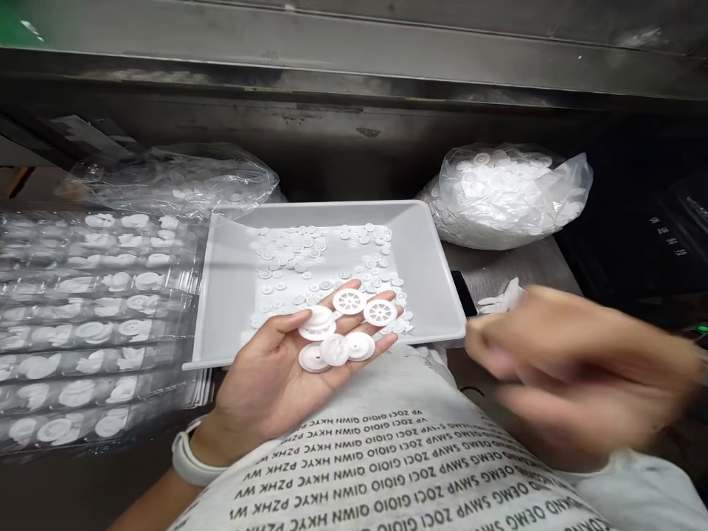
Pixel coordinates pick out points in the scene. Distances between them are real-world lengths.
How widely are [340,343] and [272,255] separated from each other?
0.433 meters

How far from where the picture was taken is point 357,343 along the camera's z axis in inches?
7.15

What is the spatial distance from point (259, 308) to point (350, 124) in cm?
52.3

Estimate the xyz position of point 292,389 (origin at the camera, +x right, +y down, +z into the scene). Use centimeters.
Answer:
(-4.3, 11.7, 17.2)

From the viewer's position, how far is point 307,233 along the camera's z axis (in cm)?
58.8

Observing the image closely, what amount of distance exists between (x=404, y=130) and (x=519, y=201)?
0.321 m

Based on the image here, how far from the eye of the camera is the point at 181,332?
1.401 feet

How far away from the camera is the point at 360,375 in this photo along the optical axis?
232 mm

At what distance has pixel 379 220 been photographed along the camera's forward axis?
2.021 feet

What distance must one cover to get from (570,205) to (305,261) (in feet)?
1.764

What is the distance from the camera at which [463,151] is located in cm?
44.3

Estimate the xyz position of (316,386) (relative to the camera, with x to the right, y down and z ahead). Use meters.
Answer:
(-0.027, 0.117, 0.175)

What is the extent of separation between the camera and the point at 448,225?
1.728 ft

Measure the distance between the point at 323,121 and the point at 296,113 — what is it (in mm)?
49

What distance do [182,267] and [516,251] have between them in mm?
777

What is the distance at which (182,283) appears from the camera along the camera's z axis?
0.427 meters

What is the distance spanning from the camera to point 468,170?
1.405 ft

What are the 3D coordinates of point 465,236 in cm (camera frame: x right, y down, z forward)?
(25.1, -8.6, 51.3)
